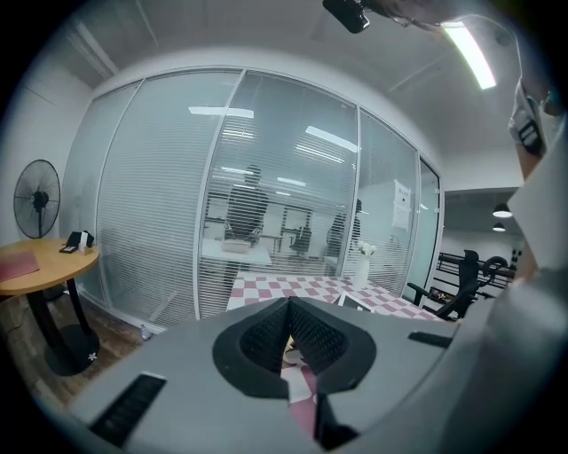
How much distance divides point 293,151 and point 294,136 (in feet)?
0.410

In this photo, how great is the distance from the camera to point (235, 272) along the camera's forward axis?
0.856m

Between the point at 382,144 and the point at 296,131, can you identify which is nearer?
the point at 296,131

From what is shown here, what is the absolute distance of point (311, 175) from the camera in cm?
90.6

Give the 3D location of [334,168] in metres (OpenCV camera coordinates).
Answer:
(0.367, -0.463, 0.938)

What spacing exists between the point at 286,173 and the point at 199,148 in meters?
0.618

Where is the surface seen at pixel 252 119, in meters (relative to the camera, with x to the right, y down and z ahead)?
(-0.237, -0.778, 0.781)

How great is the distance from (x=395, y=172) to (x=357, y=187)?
23.83 inches

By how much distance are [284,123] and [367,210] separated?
3.139 ft

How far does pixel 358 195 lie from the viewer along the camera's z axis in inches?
39.19

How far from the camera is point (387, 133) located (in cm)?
104.0

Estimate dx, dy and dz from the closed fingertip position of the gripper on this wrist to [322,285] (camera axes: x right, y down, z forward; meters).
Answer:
(0.232, 0.318, 0.713)

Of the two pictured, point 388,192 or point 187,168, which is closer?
point 187,168

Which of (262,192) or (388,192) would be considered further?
(388,192)

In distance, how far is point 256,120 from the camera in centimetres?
78.7

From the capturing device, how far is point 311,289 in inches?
29.07

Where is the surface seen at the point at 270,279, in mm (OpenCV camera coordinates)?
(-98, 320, 801)

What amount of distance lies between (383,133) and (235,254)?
1.789 meters

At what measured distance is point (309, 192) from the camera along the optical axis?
91.6cm

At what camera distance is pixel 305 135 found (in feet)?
2.856

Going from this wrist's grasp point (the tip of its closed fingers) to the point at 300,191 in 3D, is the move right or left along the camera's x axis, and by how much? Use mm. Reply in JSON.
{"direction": "right", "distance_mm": 92}

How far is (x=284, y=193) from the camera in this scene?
2.889 feet

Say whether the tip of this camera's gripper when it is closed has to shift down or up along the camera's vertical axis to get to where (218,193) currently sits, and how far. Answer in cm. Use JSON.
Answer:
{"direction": "up", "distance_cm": 27.7}

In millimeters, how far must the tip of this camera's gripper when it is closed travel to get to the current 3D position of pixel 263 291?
611

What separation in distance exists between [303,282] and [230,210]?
0.659m
